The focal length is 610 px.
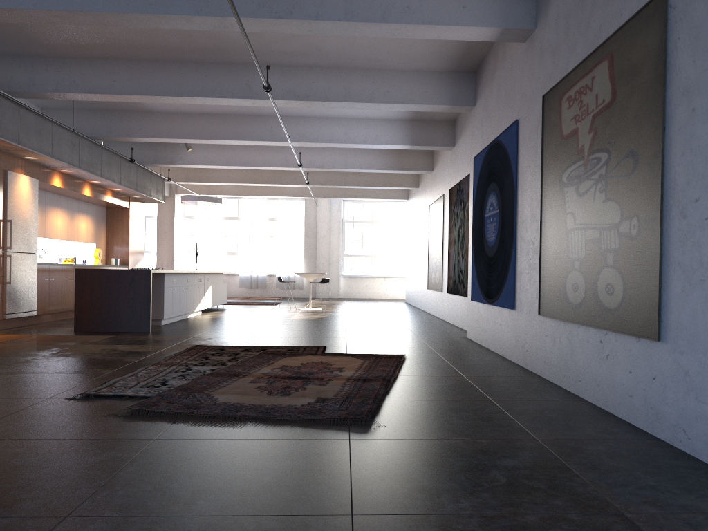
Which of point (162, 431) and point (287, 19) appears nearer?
point (162, 431)

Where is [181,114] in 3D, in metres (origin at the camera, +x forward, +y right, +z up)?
(11.69, -3.79, 3.14)

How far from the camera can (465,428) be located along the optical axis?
12.6 feet

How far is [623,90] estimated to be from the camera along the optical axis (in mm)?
4193

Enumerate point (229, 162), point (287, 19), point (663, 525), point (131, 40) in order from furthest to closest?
point (229, 162) > point (131, 40) > point (287, 19) > point (663, 525)

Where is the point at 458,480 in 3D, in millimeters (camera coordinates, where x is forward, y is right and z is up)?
(2858, 365, -940)

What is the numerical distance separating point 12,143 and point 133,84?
187 cm

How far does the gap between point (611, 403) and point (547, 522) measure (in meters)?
2.18

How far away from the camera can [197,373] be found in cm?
558

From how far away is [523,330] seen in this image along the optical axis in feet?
21.2

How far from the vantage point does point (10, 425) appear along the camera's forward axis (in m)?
3.71

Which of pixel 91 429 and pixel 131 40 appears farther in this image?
pixel 131 40

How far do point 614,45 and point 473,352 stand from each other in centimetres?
419

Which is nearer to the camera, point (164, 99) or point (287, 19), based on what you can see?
point (287, 19)

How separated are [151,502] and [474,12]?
18.0 ft

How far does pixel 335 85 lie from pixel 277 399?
5.85m

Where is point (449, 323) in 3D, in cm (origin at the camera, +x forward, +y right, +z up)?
(1212, 138, -88)

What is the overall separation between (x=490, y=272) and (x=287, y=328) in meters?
3.97

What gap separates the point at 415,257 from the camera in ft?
59.8

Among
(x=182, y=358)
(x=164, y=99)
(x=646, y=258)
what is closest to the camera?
(x=646, y=258)

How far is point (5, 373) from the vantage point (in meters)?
5.56

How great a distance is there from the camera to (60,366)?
6.00m

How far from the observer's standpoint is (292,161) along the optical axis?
1471cm
